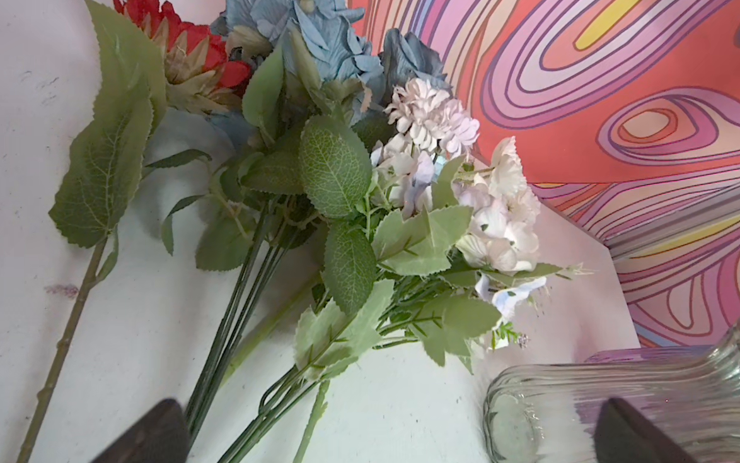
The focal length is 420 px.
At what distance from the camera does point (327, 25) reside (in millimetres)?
238

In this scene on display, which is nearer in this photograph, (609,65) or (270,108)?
(270,108)

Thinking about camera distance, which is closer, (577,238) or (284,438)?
(284,438)

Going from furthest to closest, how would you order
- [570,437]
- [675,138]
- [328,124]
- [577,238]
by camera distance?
[577,238]
[675,138]
[570,437]
[328,124]

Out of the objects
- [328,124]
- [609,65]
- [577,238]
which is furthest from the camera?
[577,238]

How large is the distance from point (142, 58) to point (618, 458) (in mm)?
276

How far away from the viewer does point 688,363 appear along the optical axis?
293 millimetres

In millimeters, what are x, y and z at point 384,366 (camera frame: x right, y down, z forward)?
(12, 96, 342)

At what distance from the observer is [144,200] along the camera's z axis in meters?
0.267

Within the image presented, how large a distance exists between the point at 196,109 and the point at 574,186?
61.9cm

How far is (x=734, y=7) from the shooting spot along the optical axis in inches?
17.23

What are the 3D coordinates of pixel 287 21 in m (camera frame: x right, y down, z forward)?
(-0.047, -0.113, 0.234)

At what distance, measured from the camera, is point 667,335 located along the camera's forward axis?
2.422 feet

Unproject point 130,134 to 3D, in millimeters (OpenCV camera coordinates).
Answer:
(-125, -49, 225)

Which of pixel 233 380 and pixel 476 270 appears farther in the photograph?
pixel 233 380

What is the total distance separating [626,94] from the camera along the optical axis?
1.771 feet

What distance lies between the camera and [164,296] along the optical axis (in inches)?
10.12

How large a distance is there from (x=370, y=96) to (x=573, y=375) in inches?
10.61

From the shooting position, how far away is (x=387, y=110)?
0.255 metres

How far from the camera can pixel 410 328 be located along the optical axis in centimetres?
25.9

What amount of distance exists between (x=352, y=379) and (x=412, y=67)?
0.213 meters

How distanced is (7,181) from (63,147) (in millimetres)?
32

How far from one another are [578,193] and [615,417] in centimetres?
70.4
